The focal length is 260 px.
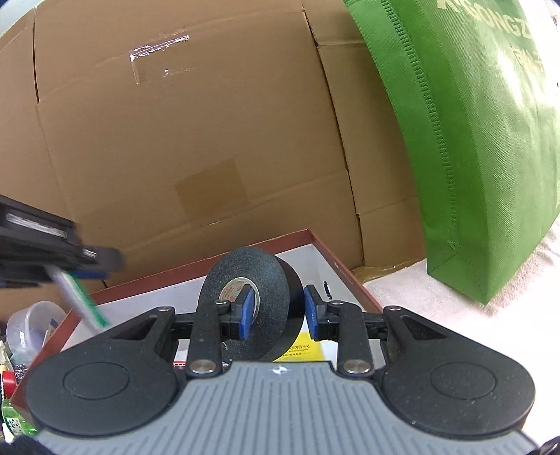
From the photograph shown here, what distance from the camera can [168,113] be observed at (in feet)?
0.777

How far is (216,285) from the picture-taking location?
0.147 m

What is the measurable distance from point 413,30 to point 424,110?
8.1 cm

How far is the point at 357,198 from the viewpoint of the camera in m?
0.322

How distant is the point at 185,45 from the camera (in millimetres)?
215

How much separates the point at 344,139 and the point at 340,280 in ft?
0.584

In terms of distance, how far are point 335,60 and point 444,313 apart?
310mm

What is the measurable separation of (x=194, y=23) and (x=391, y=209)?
1.120ft

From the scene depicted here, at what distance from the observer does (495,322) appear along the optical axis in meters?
0.179

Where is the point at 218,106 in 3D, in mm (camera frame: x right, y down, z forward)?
(-67, -129, 249)

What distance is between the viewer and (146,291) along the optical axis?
0.258 metres

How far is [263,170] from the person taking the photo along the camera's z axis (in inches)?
11.15

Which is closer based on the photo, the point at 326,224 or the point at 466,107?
the point at 466,107

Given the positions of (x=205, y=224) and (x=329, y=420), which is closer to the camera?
(x=329, y=420)

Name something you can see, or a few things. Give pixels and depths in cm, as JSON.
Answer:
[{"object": "green bag", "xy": [472, 140], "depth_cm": 16.5}]

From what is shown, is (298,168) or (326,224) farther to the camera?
(326,224)

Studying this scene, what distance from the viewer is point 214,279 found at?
15.0cm

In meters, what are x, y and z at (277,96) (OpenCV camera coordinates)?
(-0.005, -0.145, 0.261)
